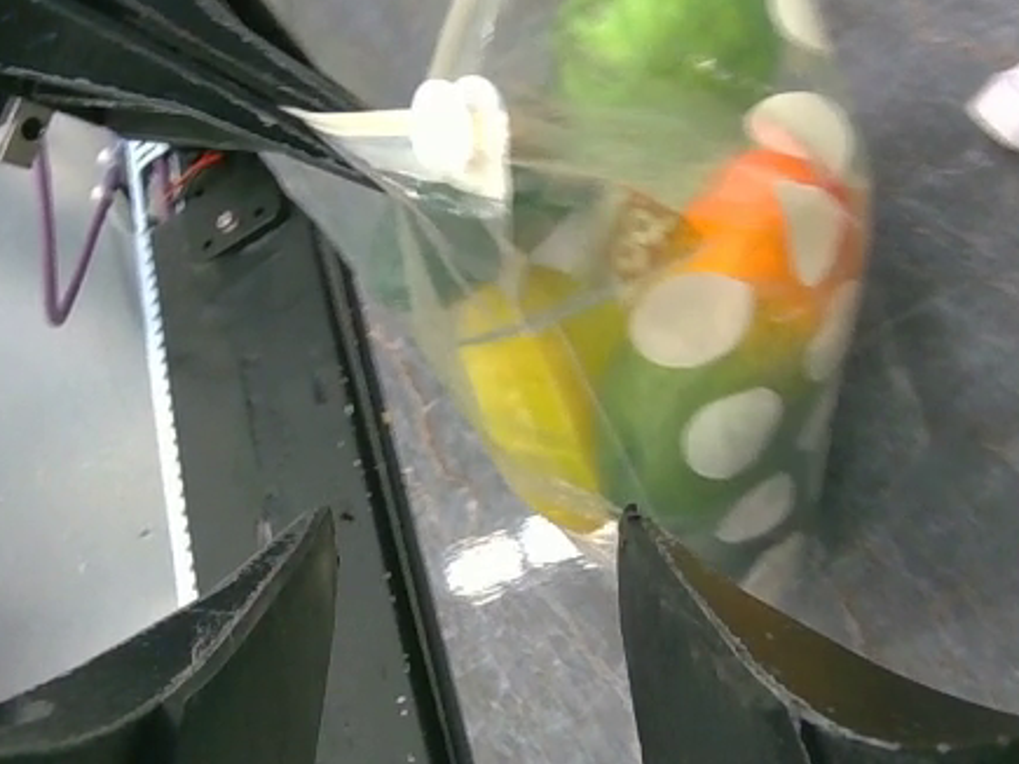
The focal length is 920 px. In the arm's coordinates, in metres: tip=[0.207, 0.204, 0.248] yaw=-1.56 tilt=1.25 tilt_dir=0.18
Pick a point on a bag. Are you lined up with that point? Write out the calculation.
Bag: at (614, 230)
Where the gripper would land if lowered vertically: (754, 655)
Error right in the picture ~ 0.010 m (measured parallel to the ground, though from here the point appears left of the landing spot)
Error up in the picture ~ 0.086 m
Picture right, in the arm's axes = (cos(yaw), sin(yaw)) = (cos(-1.56), sin(-1.56)) = (0.011, -1.000)
Picture up, in the arm's axes = (-sin(yaw), cos(yaw)) = (1.000, 0.011)
Move = error right * picture right + error up * picture up = 0.010 * (0.011, -1.000) + 0.086 * (1.000, 0.011) = (0.086, -0.009) m
Goal = tip + move = (0.207, 0.204) + (0.086, -0.009) = (0.293, 0.195) m
Length of the move = sqrt(0.086**2 + (-0.009)**2) = 0.086 m
Lined up (within 0.02 m)? 0.086 >= 0.02, so no
